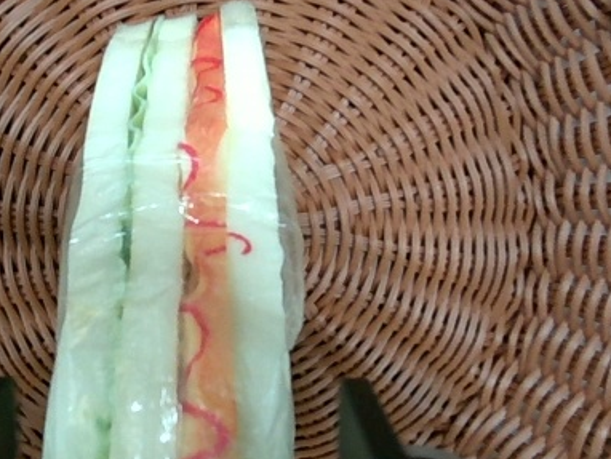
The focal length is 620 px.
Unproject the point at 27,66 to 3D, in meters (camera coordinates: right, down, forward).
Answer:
(-0.094, -0.056, 0.199)

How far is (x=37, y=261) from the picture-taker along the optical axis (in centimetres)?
21.2

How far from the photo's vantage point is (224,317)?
0.13 metres

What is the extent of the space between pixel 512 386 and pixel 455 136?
3.58 inches

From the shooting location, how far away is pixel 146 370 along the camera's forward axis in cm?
12.2

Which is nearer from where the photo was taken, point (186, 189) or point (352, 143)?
point (186, 189)

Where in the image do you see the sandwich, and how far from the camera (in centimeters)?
(176, 317), 12.9 centimeters

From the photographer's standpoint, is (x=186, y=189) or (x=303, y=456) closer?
(x=186, y=189)

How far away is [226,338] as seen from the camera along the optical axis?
12.9cm

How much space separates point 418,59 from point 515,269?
0.271 ft

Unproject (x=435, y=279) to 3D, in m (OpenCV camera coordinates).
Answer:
(0.045, 0.017, 0.227)

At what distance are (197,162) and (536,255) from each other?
0.450ft

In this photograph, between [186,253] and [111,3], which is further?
[111,3]

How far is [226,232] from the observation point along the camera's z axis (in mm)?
142

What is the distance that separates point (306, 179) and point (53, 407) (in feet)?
0.40

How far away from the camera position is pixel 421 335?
0.760 ft

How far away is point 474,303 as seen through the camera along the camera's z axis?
23.2cm

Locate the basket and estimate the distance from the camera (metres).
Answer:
(512, 125), 0.228 metres

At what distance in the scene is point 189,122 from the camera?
6.25 inches
